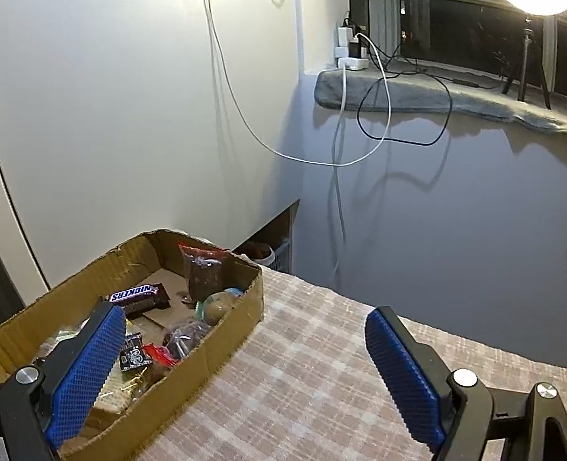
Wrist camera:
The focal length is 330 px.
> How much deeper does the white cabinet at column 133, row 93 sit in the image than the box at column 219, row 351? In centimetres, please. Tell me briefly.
By about 9.2 cm.
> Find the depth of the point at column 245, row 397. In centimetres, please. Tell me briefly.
Roughly 26.6 cm.
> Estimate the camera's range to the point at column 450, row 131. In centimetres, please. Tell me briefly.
Looks like 57.6 cm.
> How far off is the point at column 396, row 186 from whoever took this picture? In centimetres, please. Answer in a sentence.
It's roughly 69.8 cm from the lens.
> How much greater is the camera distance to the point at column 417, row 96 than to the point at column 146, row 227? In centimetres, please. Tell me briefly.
Around 11.7 cm deeper.
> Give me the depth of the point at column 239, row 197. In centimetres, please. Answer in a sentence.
The camera is 63.8 cm from the point at column 239, row 197.
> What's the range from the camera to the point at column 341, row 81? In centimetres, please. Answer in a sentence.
It's 64.1 cm away.
